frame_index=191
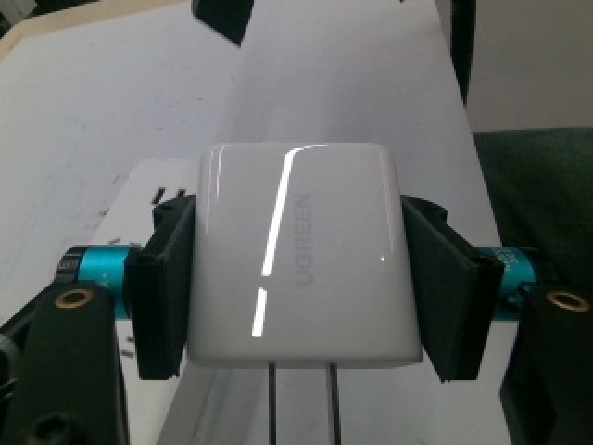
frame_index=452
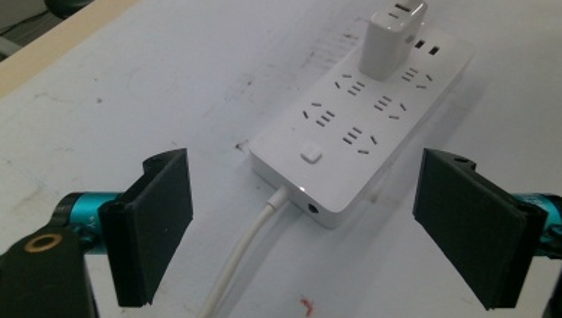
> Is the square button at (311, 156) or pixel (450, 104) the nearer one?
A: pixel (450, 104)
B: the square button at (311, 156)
B
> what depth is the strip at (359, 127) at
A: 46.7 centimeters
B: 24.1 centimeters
B
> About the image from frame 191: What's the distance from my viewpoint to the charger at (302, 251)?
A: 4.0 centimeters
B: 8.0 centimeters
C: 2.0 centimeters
B
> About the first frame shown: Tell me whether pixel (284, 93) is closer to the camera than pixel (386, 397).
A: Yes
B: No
B
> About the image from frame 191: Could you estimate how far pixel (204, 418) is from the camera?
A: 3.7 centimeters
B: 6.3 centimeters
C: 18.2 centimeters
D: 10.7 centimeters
C
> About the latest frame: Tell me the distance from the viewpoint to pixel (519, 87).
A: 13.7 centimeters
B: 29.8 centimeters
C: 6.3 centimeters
B
